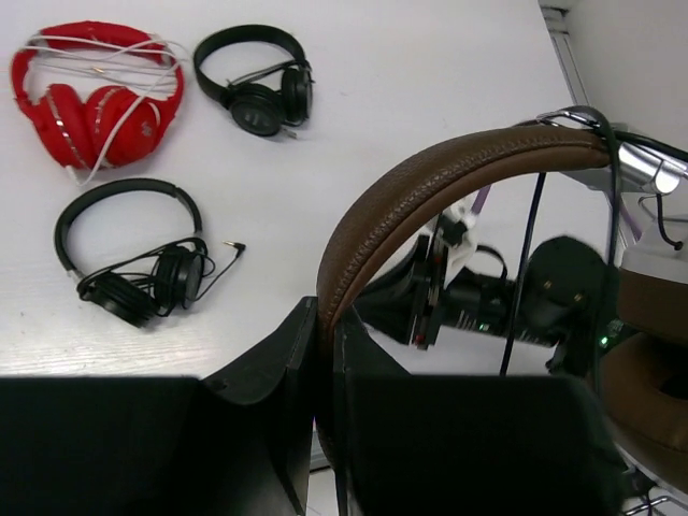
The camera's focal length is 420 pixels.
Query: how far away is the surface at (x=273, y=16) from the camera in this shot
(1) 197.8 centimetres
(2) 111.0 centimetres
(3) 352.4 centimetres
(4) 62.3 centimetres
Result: (4)
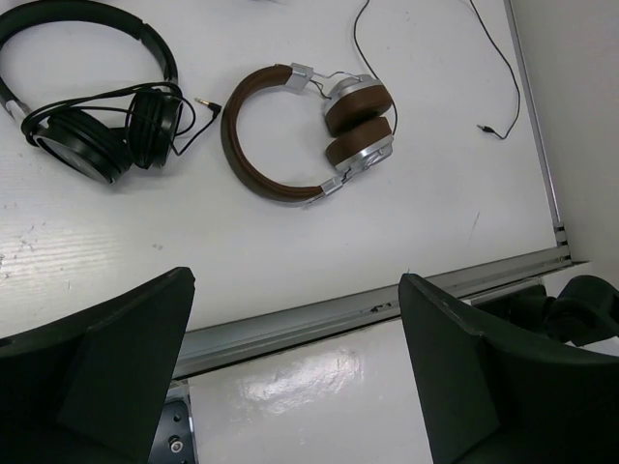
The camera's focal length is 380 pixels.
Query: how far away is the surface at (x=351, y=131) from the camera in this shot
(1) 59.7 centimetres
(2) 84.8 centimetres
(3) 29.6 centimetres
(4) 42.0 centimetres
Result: (4)
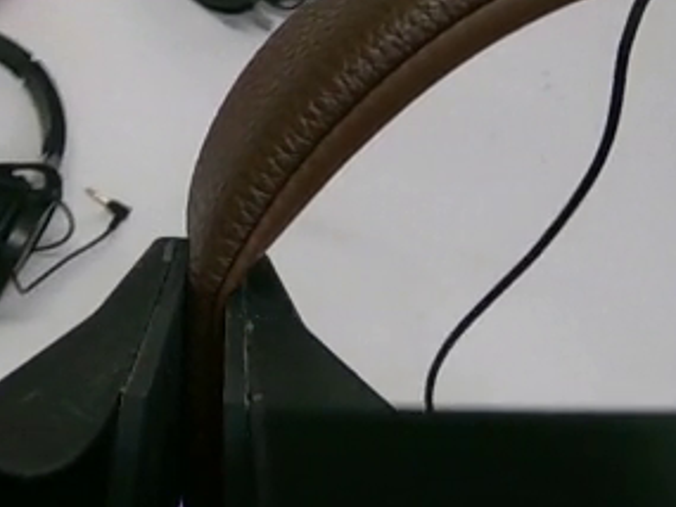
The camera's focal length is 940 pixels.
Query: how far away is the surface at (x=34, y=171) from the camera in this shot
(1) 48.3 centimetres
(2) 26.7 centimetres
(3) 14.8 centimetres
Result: (1)
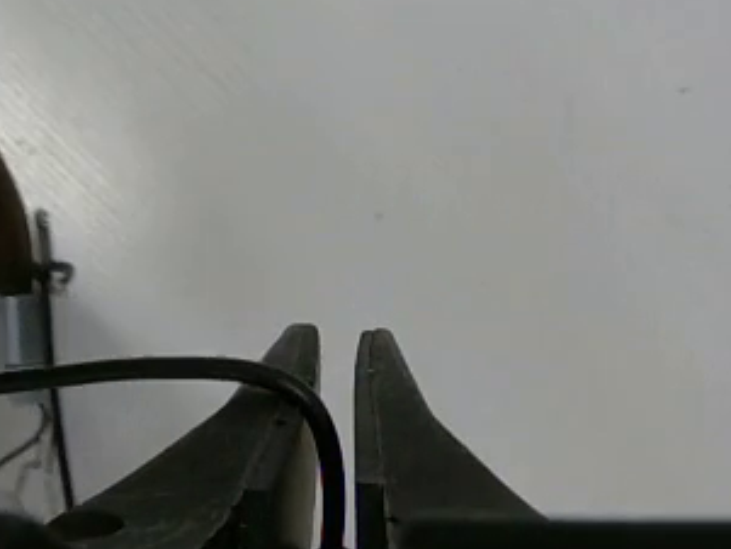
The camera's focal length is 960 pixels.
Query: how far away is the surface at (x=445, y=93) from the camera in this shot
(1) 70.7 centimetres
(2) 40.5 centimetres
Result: (2)
